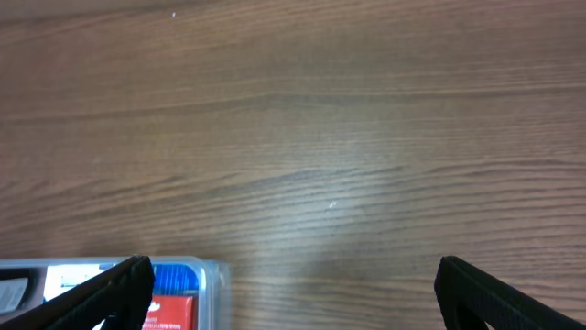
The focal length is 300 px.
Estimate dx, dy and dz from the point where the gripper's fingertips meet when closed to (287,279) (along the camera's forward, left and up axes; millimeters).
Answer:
(230, 2, -91)

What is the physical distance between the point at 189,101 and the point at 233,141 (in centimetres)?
8.5

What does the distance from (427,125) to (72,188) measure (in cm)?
45.0

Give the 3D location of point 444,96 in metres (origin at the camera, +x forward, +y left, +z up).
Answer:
(0.352, -0.184, 0.080)

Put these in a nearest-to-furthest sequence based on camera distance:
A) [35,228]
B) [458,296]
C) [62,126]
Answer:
[458,296] → [35,228] → [62,126]

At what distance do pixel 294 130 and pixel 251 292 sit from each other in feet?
0.632

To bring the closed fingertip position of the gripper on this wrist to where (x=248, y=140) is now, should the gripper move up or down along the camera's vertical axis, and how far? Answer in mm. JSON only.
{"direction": "up", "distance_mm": 63}

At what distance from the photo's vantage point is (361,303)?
1.018ft

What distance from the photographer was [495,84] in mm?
348

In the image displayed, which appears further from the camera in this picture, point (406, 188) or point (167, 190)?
point (167, 190)

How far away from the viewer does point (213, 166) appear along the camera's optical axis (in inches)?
14.41

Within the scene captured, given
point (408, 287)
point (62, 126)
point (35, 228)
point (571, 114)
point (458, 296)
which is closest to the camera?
point (458, 296)

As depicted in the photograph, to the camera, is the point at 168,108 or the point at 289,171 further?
the point at 168,108

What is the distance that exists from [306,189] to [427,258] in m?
0.149

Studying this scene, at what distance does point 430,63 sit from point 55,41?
536mm

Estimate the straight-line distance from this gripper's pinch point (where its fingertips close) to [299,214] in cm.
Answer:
24.6

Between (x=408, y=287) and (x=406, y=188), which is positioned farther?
(x=406, y=188)

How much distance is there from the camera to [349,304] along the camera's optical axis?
311 mm

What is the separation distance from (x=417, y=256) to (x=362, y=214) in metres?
0.071

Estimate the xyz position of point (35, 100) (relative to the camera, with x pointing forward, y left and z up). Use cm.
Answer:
(42.2, 36.6, 9.1)

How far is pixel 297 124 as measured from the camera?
366mm

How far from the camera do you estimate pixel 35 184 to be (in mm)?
389

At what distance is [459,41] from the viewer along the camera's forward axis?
0.366 m

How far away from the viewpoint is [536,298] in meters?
0.293

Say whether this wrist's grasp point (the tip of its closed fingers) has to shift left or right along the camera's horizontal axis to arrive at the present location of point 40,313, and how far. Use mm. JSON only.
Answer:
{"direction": "left", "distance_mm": 51}

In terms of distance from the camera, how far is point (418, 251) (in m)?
0.316

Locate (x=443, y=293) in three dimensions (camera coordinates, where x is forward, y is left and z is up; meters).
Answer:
(0.090, -0.047, -0.040)
